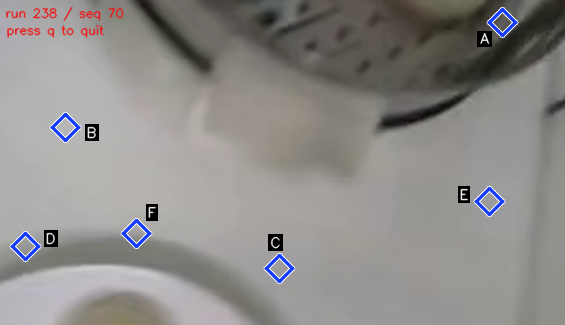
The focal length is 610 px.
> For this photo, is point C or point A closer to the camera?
Point A.
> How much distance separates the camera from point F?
It's 43.9 centimetres away.
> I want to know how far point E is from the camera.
About 53.9 centimetres from the camera.
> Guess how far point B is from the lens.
It's roughly 43.9 centimetres from the lens.
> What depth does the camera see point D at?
Roughly 41.4 centimetres from the viewpoint.
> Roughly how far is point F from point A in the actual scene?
About 28.2 centimetres apart.
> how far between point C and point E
It's about 20.7 centimetres.
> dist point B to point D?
Roughly 8.8 centimetres.
